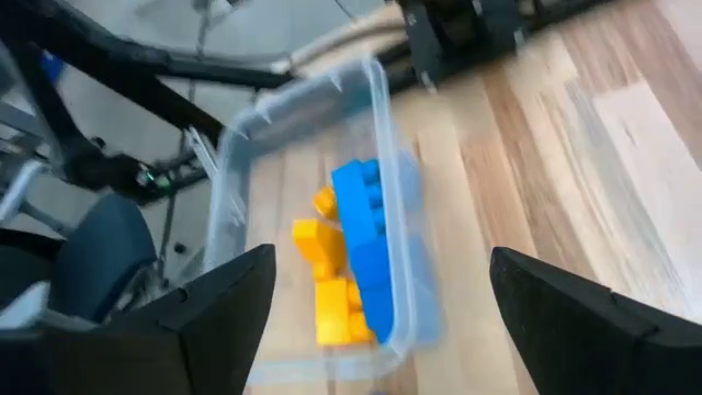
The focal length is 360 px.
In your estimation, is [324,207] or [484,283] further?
[324,207]

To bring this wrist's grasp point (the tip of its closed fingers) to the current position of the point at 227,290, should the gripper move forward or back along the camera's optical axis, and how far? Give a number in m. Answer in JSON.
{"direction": "back", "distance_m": 0.035}

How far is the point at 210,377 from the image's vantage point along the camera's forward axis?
6.9cm

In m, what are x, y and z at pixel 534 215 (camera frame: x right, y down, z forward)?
(0.171, 0.016, 0.332)

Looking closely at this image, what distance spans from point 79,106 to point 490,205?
4.437m

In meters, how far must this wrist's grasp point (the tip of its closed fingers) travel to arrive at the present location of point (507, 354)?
0.256

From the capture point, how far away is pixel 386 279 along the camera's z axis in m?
0.322

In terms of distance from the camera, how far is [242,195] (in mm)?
549

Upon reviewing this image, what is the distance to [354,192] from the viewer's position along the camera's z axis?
15.92 inches

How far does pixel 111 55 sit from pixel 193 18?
2.989m

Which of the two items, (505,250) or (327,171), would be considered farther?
(327,171)

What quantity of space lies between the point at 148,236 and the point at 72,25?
3.633 feet

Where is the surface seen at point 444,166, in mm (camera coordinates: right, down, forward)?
(105, -36, 398)

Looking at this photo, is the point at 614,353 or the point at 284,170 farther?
the point at 284,170

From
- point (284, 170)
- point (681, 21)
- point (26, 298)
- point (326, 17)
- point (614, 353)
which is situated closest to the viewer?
point (614, 353)

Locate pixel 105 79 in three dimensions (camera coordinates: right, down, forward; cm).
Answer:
(-28.4, -13.8, 41.0)

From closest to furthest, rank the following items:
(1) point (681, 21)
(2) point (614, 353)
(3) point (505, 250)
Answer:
(2) point (614, 353) → (3) point (505, 250) → (1) point (681, 21)

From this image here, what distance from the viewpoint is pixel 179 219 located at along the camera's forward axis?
6.770ft

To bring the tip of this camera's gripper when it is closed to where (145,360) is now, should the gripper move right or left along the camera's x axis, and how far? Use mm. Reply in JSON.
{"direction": "left", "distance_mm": 40}

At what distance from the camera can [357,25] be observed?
1.849 ft

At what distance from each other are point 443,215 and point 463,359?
5.49 inches

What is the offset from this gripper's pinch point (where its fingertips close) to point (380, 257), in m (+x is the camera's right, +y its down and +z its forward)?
(0.016, 0.035, 0.220)

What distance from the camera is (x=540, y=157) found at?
34.8 cm

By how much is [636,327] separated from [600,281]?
10.97 inches

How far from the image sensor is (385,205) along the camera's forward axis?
0.803 feet

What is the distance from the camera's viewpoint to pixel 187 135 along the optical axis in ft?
1.652

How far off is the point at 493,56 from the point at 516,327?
15.15 inches
